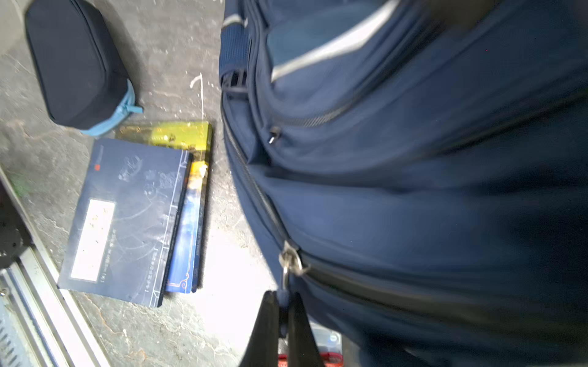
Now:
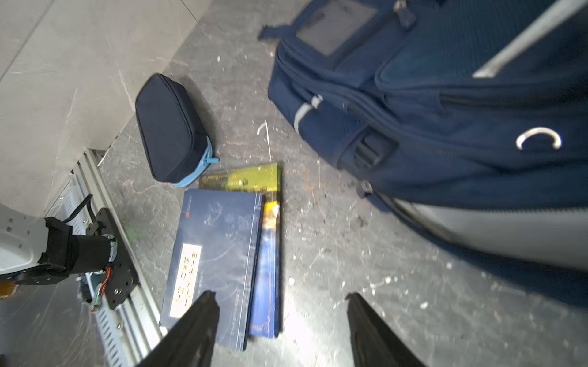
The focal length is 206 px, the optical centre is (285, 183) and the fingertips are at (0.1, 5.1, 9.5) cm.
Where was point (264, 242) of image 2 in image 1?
[188, 202]
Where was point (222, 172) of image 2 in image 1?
[145, 123]
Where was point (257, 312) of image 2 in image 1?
[176, 269]
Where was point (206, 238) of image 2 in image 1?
[120, 195]
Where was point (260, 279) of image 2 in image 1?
[181, 238]
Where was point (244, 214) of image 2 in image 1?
[168, 171]
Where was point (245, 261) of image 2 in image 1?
[165, 220]
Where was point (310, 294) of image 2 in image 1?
[231, 252]
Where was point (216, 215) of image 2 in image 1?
[134, 170]
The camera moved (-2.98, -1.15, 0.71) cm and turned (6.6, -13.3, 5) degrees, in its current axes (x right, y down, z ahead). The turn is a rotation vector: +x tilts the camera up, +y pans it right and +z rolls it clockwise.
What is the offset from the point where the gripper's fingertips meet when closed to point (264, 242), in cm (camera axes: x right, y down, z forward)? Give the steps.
Match in image 1: (188, 202)
Lens distortion: small
Without the rotation = (188, 202) rotated by (-6.6, 13.3, -5) degrees = (243, 230)
Parallax in x = 243 − 264 = -21 px
Pixels from centre = 243 − 285 = -42 px
Depth = (focal length × move right − pixels from centre × move ahead) / parallax = (206 × (-2.98) − (-42) × 0.71) / (-21) = (-613.88 − (-29.82)) / (-21) = -584.06 / (-21) = 27.8 cm
Right of the camera ≈ -2.8 cm
Down from the camera ≈ 7.4 cm
From the fingertips = (right, down, depth) − fingertips = (-2.8, 7.4, 27.8) − (0.1, 5.1, 9.5) = (-2.9, 2.3, 18.3) cm
Would closing now pinch that exact spot? no
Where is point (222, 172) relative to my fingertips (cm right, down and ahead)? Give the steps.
Match in image 1: (145, 123)
Lens distortion: small
Without the rotation = (145, 123) rotated by (-6.6, 13.3, -5) degrees = (205, 162)
Parallax in x = 205 − 222 = -17 px
Pixels from centre = 205 − 285 = -80 px
Depth = (focal length × move right − pixels from centre × move ahead) / parallax = (206 × (-2.98) − (-80) × 0.71) / (-17) = (-613.88 − (-56.8)) / (-17) = -557.08 / (-17) = 32.8 cm
Right of the camera = (x − centre x) × depth / focal length = (222 − 285) × 32.8 / 206 = -10.0 cm
Down from the camera = (y − centre y) × depth / focal length = (172 − 183) × 32.8 / 206 = -1.8 cm
From the fingertips = (right, down, depth) − fingertips = (-10.0, -1.8, 32.8) − (0.1, 5.1, 9.5) = (-10.1, -6.9, 23.3) cm
Would closing now pinch that exact spot? no
